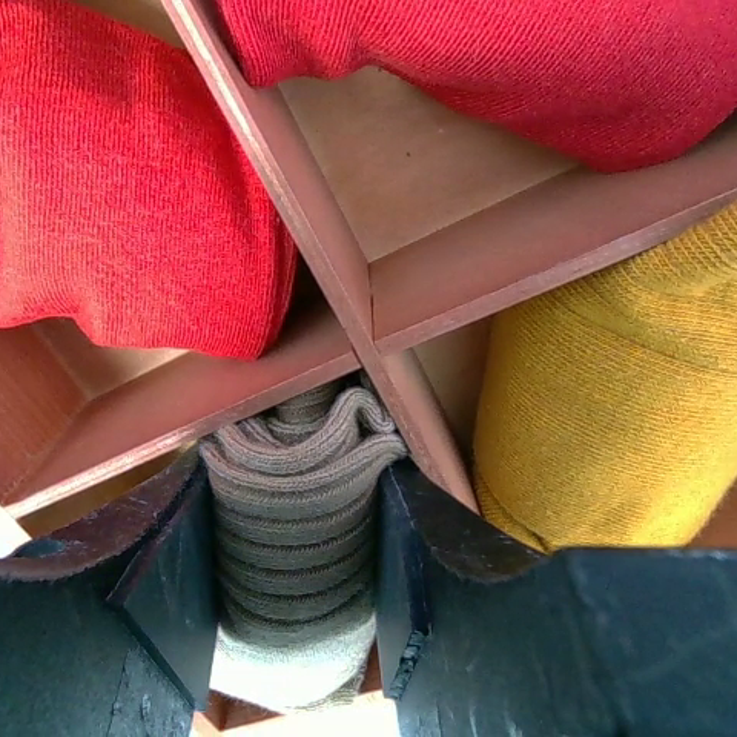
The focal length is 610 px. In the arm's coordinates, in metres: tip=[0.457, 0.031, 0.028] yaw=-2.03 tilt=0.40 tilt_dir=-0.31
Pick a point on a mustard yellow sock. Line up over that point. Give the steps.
Mustard yellow sock: at (633, 392)
Spot straight below the gripper: (301, 440)
Error right in the picture: about 0.062 m
Error up in the picture: about 0.032 m
Picture right, in the arm's axes = (cos(yaw), sin(yaw)) = (cos(-2.03), sin(-2.03)) = (-0.443, -0.896)
Picture up, in the arm's axes = (-sin(yaw), cos(yaw)) = (0.896, -0.443)
Move = error right * picture right + error up * picture up = 0.062 * (-0.443, -0.896) + 0.032 * (0.896, -0.443) = (0.001, -0.070) m
Target = tip + move = (0.457, 0.031) + (0.001, -0.070) = (0.458, -0.039) m
Length of the move = sqrt(0.001^2 + (-0.070)^2) = 0.070 m
Lined up to begin with (within 0.02 m)? 0.070 >= 0.02, so no
